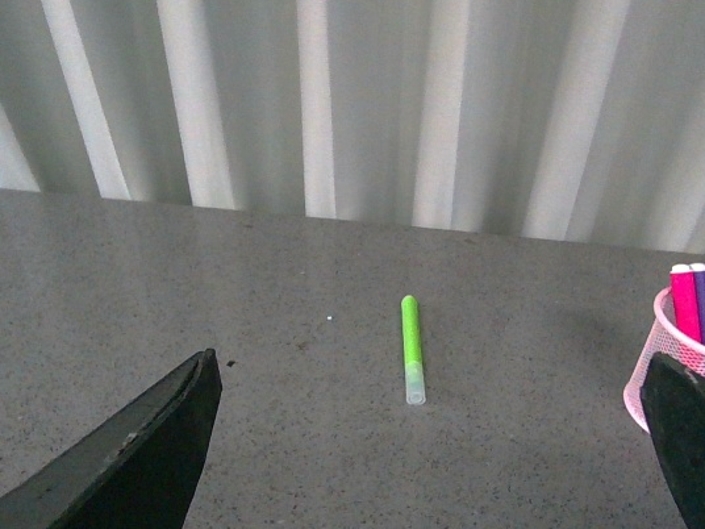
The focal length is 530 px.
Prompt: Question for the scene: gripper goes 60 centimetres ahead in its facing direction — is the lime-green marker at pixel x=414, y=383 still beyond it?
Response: nope

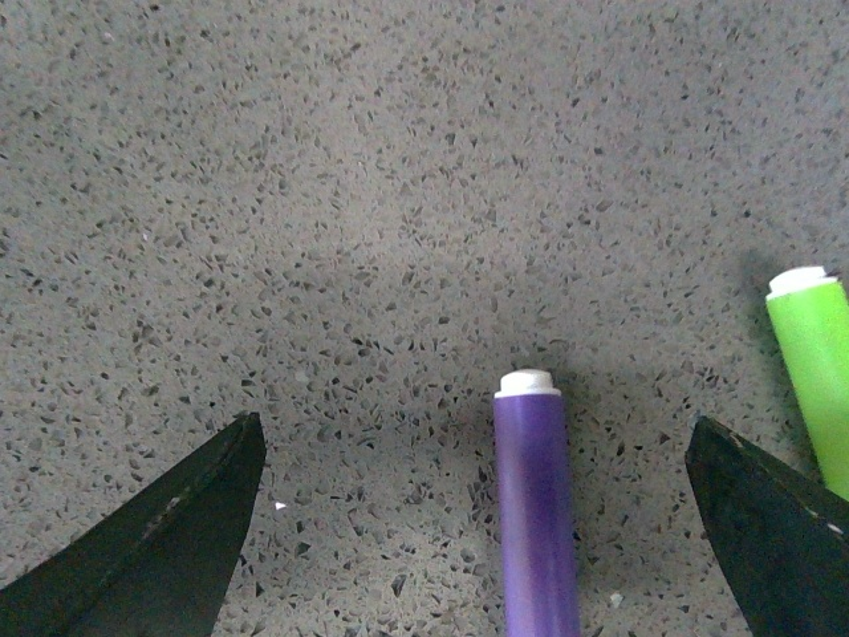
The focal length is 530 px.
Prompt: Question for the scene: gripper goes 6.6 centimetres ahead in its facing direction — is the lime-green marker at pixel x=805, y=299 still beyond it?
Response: nope

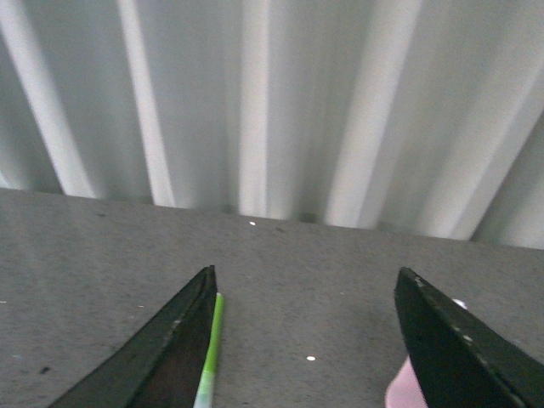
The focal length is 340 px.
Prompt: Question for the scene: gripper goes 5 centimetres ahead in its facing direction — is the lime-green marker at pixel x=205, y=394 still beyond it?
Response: yep

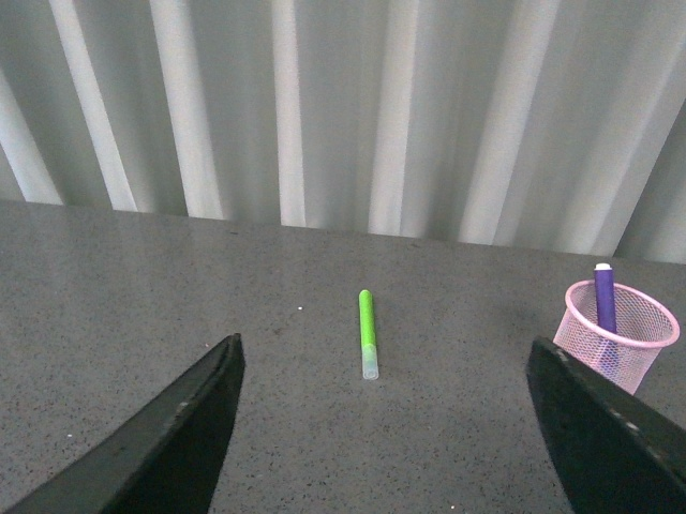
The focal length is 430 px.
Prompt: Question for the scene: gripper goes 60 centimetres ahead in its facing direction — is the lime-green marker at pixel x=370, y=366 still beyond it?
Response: nope

